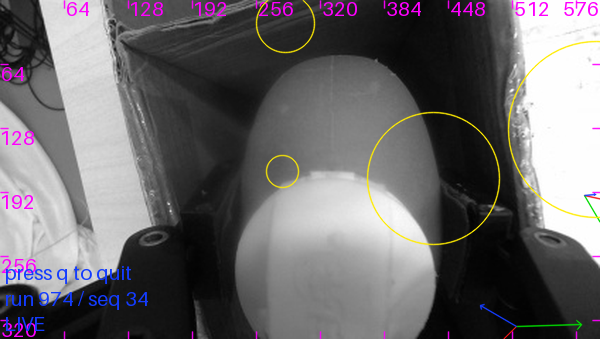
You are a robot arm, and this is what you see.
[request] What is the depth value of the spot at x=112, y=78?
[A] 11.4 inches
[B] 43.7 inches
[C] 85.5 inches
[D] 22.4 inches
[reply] A
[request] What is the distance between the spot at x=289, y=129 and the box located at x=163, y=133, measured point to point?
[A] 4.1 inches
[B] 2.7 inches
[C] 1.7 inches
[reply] C
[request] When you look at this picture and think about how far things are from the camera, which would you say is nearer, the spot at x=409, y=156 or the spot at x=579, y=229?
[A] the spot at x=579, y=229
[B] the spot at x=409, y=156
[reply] B
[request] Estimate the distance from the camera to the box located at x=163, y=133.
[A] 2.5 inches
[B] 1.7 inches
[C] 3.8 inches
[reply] C
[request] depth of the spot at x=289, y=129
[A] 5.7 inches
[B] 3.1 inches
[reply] B
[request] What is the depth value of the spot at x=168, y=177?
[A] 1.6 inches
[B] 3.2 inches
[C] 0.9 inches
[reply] B
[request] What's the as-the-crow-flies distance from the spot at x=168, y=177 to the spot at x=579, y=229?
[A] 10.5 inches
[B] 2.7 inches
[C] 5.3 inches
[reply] A
